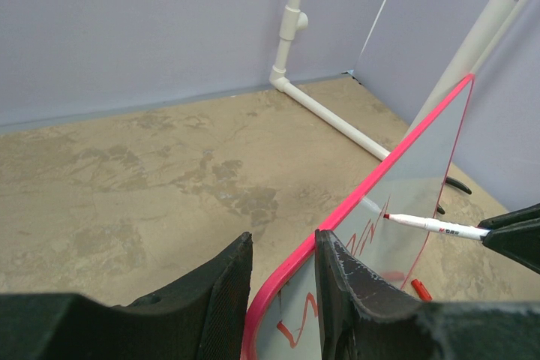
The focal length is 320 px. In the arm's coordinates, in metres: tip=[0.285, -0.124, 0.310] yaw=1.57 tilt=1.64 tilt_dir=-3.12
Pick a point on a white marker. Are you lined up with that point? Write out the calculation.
White marker: at (432, 225)
Where the gripper would land if lowered vertically: below the image
Error right in the image ≈ 0.129 m
Error up in the image ≈ 0.072 m
Image right, in the arm's axes = (cos(yaw), sin(yaw)) = (cos(1.57), sin(1.57)) = (0.001, 1.000)
Image up, in the arm's axes = (-sin(yaw), cos(yaw)) = (-1.000, 0.001)
Move = error right · image right + error up · image up = 0.129 · (0.001, 1.000) + 0.072 · (-1.000, 0.001) = (-0.072, 0.129) m
Goal = tip + move = (0.285, -0.124) + (-0.072, 0.129) = (0.213, 0.005) m
Length of the move = √((-0.072)² + 0.129²) = 0.148 m
Lined up (within 0.02 m)? 0.148 ≥ 0.02, so no
